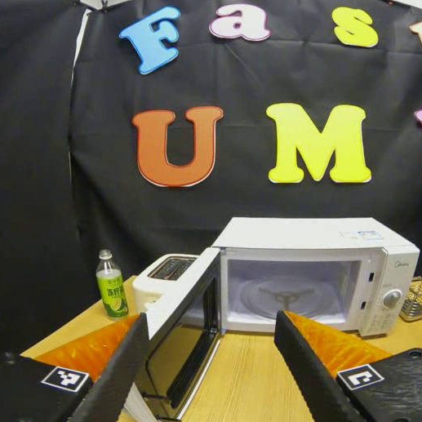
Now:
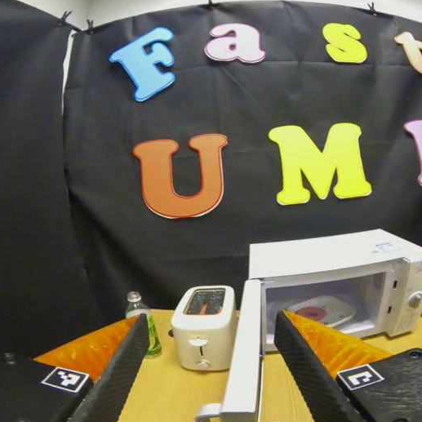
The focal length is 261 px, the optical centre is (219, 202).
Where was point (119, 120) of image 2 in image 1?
[123, 91]
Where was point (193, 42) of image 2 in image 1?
[199, 21]
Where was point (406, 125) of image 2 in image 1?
[416, 113]
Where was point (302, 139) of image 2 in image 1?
[301, 117]
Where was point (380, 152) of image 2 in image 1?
[385, 139]
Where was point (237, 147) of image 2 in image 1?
[233, 121]
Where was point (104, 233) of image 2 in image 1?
[99, 198]
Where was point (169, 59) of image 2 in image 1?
[174, 36]
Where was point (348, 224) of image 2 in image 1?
[342, 211]
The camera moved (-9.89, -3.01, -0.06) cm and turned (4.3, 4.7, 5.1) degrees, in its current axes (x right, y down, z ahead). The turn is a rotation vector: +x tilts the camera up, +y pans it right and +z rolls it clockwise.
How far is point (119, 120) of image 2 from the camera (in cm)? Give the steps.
Match in image 1: (123, 91)
Lens distortion: too large to triangulate
Estimated depth: about 78.5 cm
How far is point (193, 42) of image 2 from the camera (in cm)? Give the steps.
Match in image 1: (199, 21)
Lens distortion: too large to triangulate
Estimated depth: about 77.7 cm
